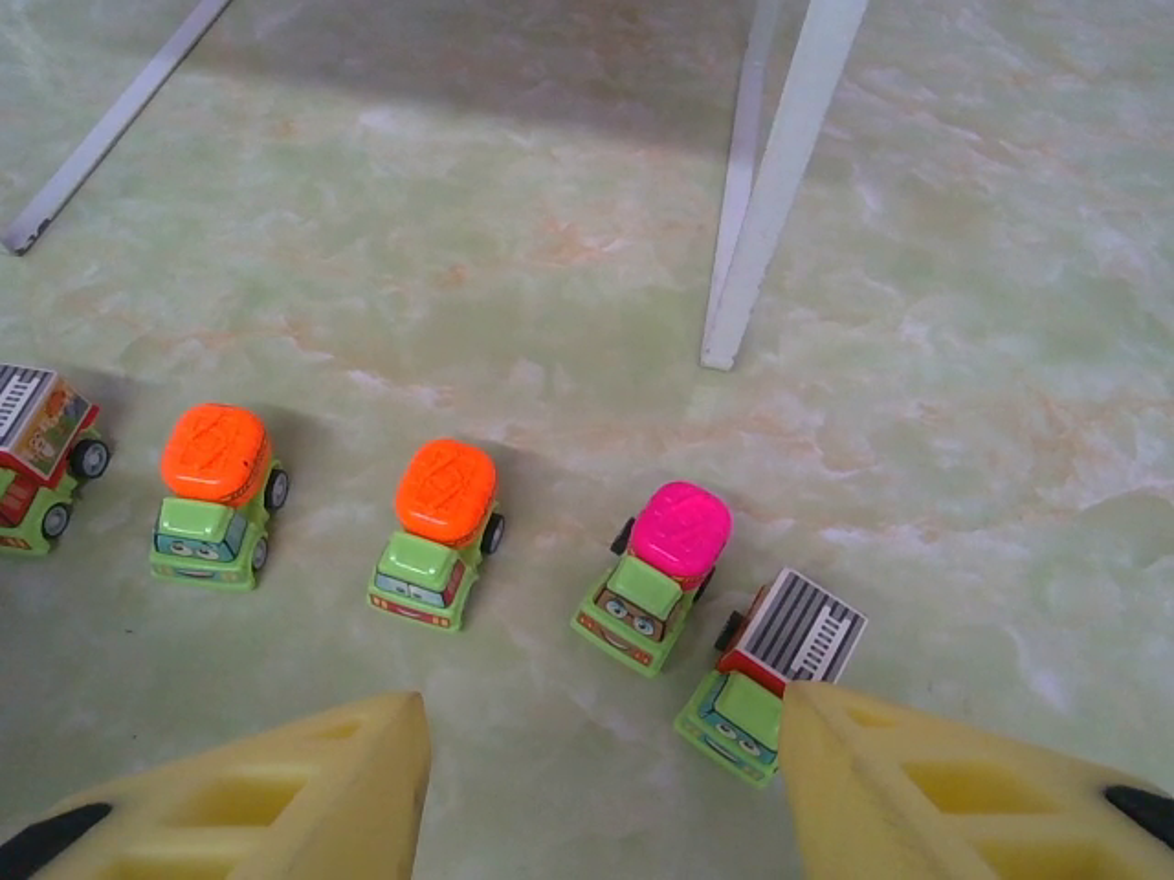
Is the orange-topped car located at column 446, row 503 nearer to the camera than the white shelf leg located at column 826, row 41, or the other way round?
The white shelf leg.
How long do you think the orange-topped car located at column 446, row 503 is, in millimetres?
About 53 mm.
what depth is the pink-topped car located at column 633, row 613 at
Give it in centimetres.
About 20 cm.
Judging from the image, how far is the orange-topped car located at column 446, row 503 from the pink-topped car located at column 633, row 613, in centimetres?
About 6 cm.
